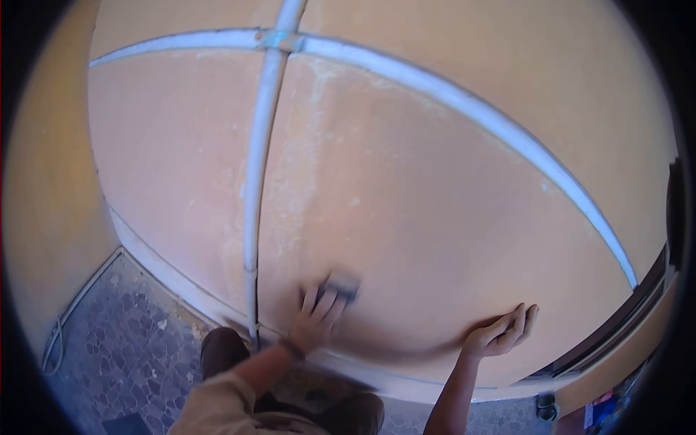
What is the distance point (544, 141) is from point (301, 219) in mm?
282

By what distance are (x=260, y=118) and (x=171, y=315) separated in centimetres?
88.2

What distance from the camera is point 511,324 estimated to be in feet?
0.796

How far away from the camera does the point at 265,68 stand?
0.164 metres

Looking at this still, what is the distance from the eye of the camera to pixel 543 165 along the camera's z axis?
0.491 feet

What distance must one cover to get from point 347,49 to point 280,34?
62 millimetres

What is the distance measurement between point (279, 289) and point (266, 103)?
298mm

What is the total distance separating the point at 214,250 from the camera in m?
0.365

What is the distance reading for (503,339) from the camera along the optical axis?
0.785ft

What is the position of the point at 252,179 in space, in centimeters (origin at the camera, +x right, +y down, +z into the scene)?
(-10.4, -4.0, 23.7)

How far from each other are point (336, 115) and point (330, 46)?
0.227ft

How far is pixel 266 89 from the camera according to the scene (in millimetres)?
176

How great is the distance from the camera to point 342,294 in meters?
0.294

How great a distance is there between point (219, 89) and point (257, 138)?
0.083 meters

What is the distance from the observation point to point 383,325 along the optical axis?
32.8cm

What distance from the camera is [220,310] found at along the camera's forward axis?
0.559 m

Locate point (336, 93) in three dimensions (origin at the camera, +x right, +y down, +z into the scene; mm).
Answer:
(-6, -105, 175)

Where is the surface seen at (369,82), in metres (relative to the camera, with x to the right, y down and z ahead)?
(0.022, -0.109, 0.162)
